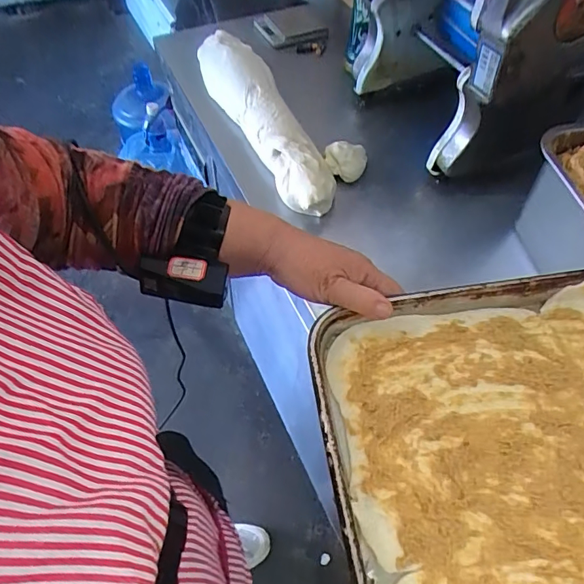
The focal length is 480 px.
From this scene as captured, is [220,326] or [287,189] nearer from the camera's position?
[287,189]

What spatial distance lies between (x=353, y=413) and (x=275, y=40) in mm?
792

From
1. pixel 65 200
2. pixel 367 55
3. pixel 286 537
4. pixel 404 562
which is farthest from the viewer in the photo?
pixel 286 537

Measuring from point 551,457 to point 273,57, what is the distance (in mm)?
853

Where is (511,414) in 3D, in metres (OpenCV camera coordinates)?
(0.161, 0.090, 0.352)

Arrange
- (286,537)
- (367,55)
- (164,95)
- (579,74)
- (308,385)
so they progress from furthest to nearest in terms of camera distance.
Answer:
(164,95) → (286,537) → (308,385) → (367,55) → (579,74)

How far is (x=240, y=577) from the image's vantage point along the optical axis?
0.422 m

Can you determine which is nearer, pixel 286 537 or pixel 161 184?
pixel 161 184

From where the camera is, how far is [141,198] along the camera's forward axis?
37.3cm

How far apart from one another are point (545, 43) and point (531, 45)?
33 mm

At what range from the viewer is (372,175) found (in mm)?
793

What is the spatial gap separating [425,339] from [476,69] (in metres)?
0.413

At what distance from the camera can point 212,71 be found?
82.6 cm

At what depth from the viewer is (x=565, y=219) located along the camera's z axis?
0.649m

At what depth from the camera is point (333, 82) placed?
86.4 centimetres

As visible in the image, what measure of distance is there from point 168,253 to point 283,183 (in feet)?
1.169

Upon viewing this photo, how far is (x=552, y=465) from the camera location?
33.5 centimetres

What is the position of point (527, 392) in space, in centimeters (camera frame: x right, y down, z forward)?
(17.7, 7.5, 36.0)

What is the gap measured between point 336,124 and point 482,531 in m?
0.719

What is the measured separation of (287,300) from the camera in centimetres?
73.9

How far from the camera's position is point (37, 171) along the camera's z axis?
13.36 inches

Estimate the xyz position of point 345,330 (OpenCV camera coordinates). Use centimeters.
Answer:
(4.4, 3.1, 39.3)

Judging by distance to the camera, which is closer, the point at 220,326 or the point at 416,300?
the point at 416,300
